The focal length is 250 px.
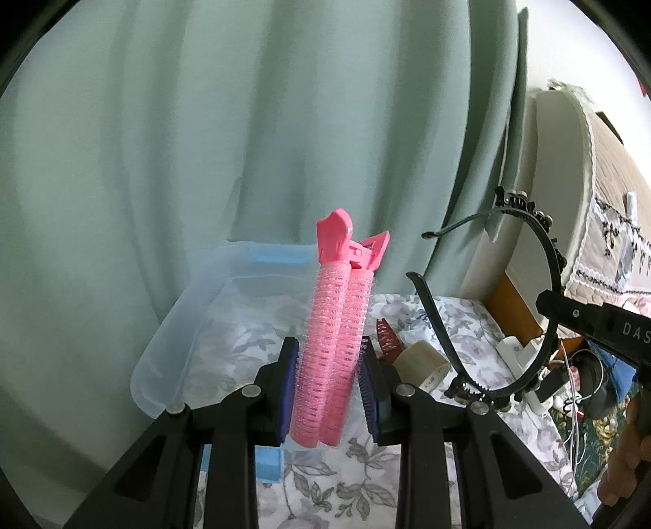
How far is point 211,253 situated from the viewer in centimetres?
41.7

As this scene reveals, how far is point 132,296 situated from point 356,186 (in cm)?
40.6

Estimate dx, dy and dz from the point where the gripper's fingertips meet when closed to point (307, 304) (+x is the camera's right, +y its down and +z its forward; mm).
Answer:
(-31, 16, 374)

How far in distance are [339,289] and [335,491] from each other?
0.269m

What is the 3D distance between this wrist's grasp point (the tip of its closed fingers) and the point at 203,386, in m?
0.298

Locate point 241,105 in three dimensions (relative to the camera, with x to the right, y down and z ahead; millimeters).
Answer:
(-125, -266, 302)

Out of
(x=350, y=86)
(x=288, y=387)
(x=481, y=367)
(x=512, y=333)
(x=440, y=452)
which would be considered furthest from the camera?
(x=512, y=333)

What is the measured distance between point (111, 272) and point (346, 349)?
32.4 cm

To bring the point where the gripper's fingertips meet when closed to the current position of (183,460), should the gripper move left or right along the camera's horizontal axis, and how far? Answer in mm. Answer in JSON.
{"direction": "left", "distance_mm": 40}

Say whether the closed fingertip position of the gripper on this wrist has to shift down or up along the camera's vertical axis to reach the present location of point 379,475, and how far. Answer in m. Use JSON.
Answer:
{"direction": "down", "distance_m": 0.210}

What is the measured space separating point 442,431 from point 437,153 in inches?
16.22

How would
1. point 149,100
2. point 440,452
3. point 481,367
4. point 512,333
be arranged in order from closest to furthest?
point 440,452, point 149,100, point 481,367, point 512,333

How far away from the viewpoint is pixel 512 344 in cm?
39.1

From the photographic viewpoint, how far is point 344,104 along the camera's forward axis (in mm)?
315

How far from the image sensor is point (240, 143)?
0.344 meters

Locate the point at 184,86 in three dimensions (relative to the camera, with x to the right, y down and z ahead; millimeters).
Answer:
(-202, -282, 242)

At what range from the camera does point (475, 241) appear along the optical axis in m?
0.472

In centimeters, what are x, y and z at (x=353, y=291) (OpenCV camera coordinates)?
(1.4, 0.6, 11.6)

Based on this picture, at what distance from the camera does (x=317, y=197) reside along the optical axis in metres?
0.416

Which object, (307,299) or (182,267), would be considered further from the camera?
(307,299)

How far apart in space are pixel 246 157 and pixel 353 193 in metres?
0.193

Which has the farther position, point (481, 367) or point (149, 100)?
point (481, 367)

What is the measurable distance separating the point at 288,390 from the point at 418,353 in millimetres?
294

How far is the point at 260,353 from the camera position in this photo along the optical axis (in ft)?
1.300

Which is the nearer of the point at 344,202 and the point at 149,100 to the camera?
the point at 149,100

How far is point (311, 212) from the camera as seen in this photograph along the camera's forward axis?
43.4 cm

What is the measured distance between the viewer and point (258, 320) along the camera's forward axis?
457 mm
